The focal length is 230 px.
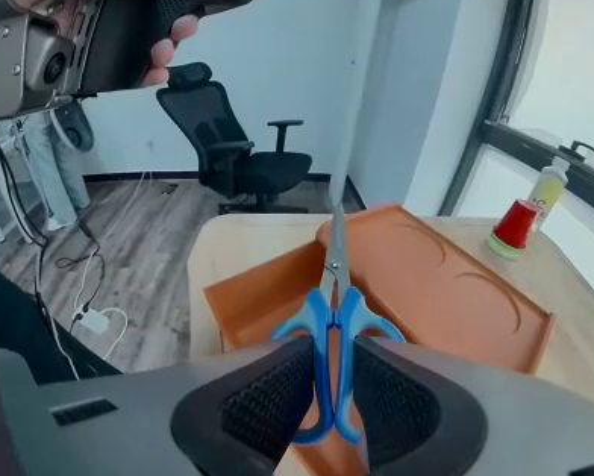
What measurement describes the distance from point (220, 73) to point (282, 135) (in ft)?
2.465

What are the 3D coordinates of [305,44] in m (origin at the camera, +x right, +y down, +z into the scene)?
(0.005, -1.383, 1.346)

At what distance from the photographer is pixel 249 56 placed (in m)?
1.403

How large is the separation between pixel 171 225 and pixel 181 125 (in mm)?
649

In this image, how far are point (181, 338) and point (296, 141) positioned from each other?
1586mm

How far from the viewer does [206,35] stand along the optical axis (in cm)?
129.1

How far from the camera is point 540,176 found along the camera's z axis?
0.345 m

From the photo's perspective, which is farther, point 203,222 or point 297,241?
point 203,222

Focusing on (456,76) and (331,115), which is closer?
(456,76)

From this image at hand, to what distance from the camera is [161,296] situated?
106.1 cm

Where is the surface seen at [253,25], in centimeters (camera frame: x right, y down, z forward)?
(-37.1, -147.4, 126.0)

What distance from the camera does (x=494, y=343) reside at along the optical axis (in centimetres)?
14.6

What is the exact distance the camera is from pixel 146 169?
181.1 centimetres

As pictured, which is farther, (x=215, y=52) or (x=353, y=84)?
(x=215, y=52)

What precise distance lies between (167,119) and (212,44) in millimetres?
646

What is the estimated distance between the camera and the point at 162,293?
1.074 m

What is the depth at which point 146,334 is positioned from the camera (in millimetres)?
907

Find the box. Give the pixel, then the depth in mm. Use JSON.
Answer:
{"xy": [458, 278], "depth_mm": 204}

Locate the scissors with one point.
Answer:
(332, 316)
